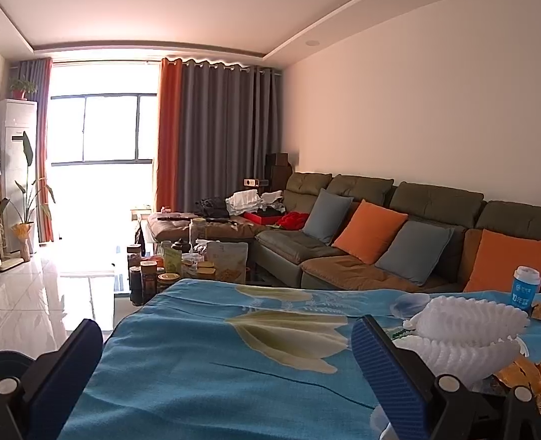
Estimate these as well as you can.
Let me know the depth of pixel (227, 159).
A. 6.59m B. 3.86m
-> B.
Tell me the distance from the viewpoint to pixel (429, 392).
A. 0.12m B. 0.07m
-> B.
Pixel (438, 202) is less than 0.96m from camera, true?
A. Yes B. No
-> B.
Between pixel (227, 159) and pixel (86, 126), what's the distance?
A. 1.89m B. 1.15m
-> A.
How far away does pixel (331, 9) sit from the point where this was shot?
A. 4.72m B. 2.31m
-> B.
